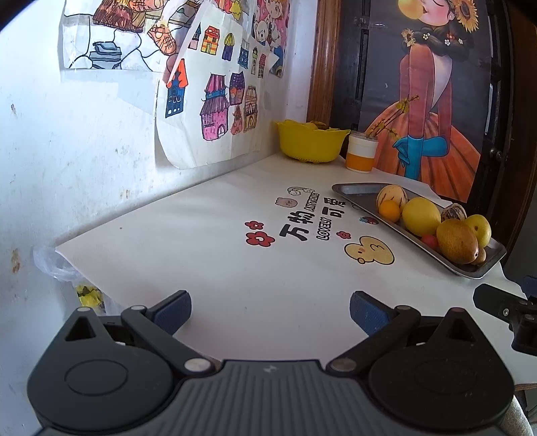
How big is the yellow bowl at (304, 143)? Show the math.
Physical span: about 16.4 cm
Edges: (279, 138), (341, 146)
Span in pixels = sqrt((341 - 279)^2 + (146 - 138)^2) = 63 px
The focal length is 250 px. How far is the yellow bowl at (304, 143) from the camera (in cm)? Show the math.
Distance = focal length * physical span / span in pixels = 250 * 16.4 / 63 = 65.1 cm
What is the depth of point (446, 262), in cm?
22.9
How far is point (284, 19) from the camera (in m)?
0.496
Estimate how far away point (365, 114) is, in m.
0.860
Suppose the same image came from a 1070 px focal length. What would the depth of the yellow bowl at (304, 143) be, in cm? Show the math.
Distance = focal length * physical span / span in pixels = 1070 * 16.4 / 63 = 278.5 cm
